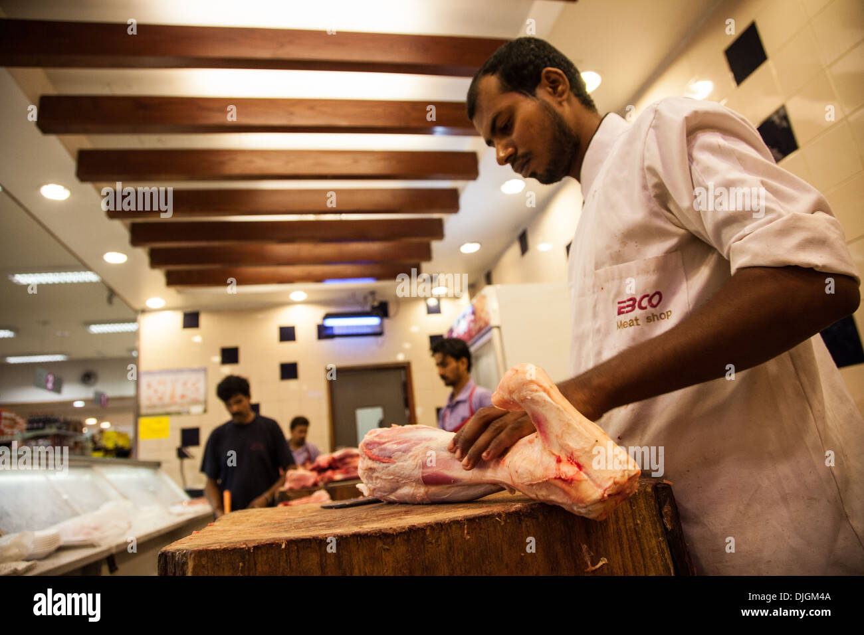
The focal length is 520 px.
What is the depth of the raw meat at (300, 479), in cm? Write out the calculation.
Edges: (284, 484), (318, 479)
Real span ≈ 26.5 cm
Span in the image = √((318 − 284)² + (484 − 479)²) = 34 px
Distance from the camera = focal length × real span / span in the image = 520 × 26.5 / 34 = 405.3 cm
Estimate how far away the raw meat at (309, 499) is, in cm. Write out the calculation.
Edges: (278, 504), (330, 497)
Real span ≈ 34.6 cm
Span in the image = √((330 − 278)² + (504 − 497)²) = 52 px
Distance from the camera = focal length × real span / span in the image = 520 × 34.6 / 52 = 346.0 cm
